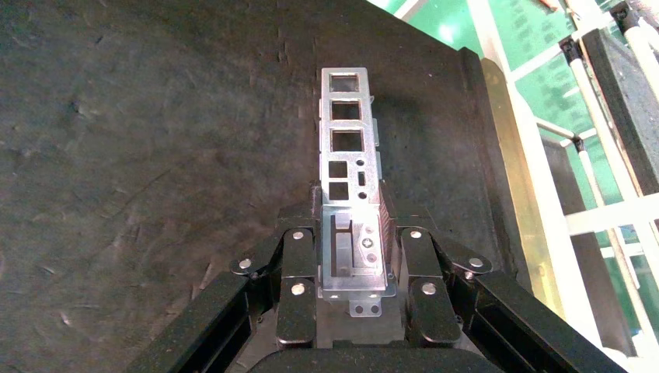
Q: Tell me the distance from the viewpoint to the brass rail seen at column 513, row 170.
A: 30.7 centimeters.
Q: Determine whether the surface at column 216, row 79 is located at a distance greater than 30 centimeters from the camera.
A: No.
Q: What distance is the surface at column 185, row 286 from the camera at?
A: 14.6 centimeters.
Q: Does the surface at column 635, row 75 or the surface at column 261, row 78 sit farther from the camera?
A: The surface at column 635, row 75.
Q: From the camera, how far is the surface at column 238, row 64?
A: 18.6 centimeters.
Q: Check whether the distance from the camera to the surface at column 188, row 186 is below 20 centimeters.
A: Yes.
